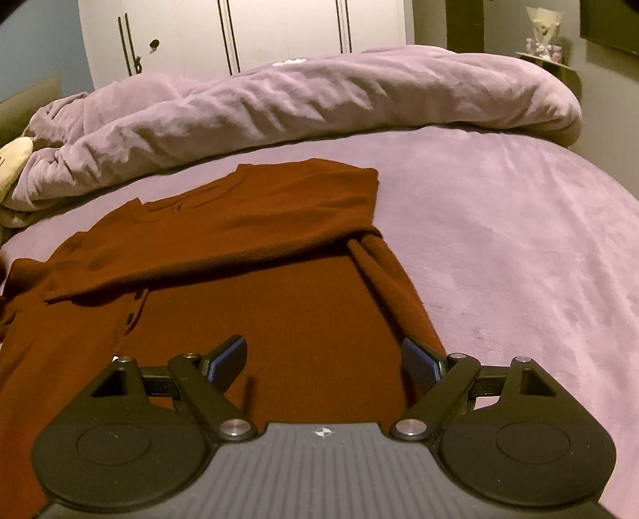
- Tell me the distance from the camera to the surface at (181,286).
- 9.3 inches
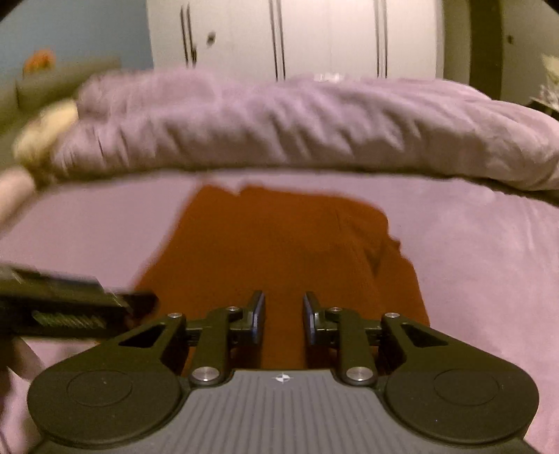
- Tell me the distance from the camera to the surface at (187,99).
- 26.9 inches
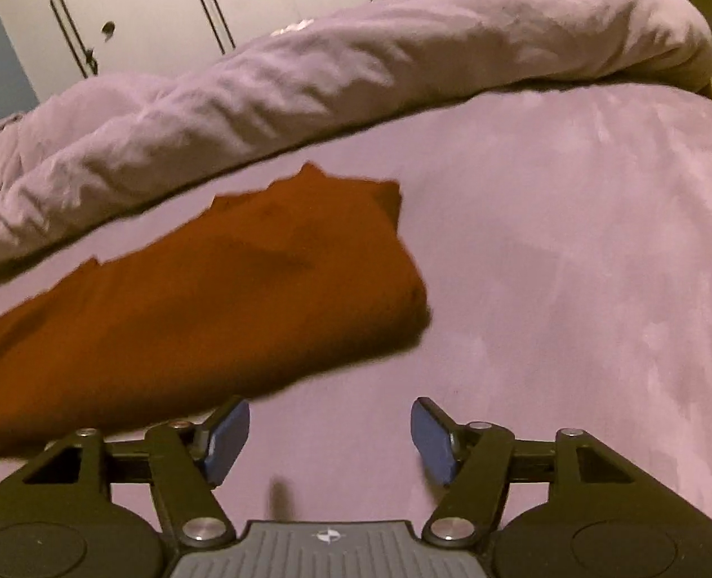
- Tell me the distance from the camera to the surface at (534,14).
- 15.7 inches
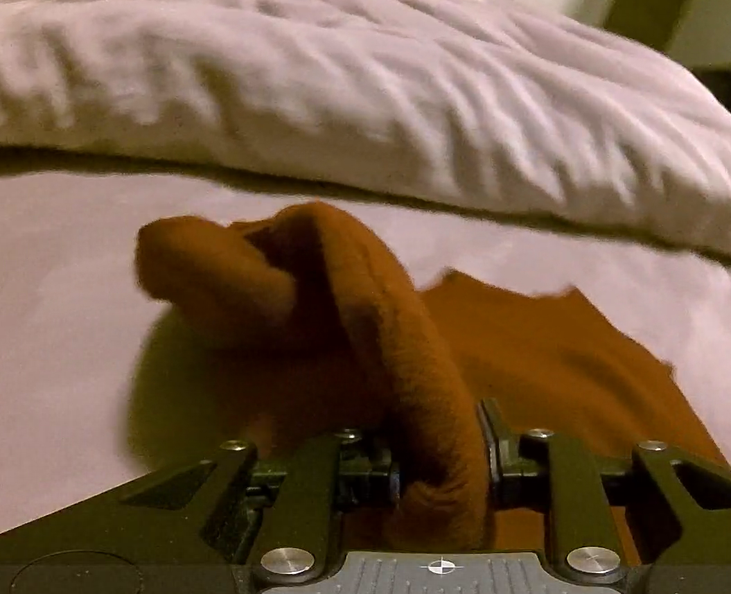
- Tell me the distance from the camera to the surface at (655,125).
- 19.3 inches
